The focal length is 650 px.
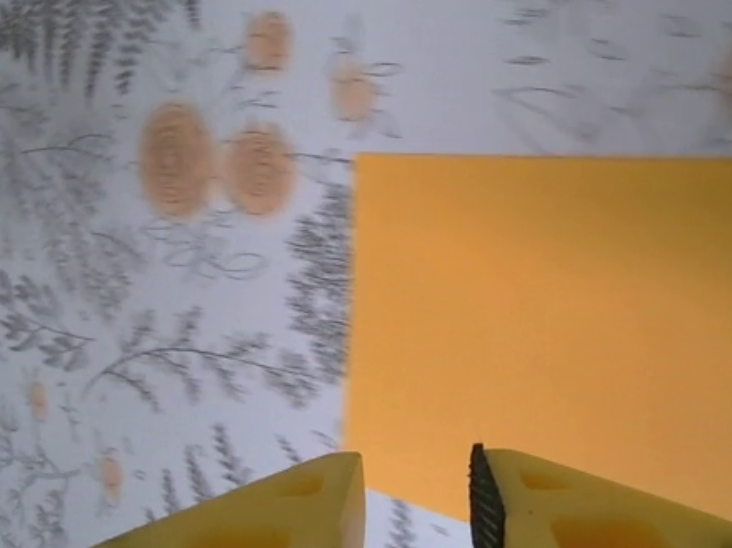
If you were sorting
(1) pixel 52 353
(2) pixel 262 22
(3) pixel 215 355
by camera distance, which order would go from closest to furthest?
(2) pixel 262 22, (3) pixel 215 355, (1) pixel 52 353

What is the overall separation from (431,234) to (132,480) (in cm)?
16.7

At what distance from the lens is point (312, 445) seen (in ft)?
0.667

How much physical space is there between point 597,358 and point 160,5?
18.6 centimetres

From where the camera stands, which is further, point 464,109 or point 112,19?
point 112,19

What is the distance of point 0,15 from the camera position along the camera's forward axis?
0.957 feet

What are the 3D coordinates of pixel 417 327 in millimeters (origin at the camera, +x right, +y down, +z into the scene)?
(14, 14, 176)

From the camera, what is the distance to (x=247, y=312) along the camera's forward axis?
21.5 centimetres

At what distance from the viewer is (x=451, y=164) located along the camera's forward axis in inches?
6.47

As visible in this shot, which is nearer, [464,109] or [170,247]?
[464,109]

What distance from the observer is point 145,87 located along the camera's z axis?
0.773 feet

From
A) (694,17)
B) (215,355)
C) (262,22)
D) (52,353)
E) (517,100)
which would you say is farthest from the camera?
(52,353)

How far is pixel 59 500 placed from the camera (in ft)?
0.977

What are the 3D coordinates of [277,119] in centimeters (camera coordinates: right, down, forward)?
(-2.7, -4.7, 19.9)

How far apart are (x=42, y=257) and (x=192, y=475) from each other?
0.394 feet

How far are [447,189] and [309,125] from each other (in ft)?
0.166

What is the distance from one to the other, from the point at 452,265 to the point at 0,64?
243mm

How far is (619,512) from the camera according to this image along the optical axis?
0.071m

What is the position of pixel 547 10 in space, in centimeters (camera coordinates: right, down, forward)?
(4.2, -6.1, 14.5)

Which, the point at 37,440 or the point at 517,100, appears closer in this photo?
the point at 517,100

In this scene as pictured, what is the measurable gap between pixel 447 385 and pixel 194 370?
0.102 metres

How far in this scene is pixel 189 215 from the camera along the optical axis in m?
0.228

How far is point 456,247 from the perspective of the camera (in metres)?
0.166
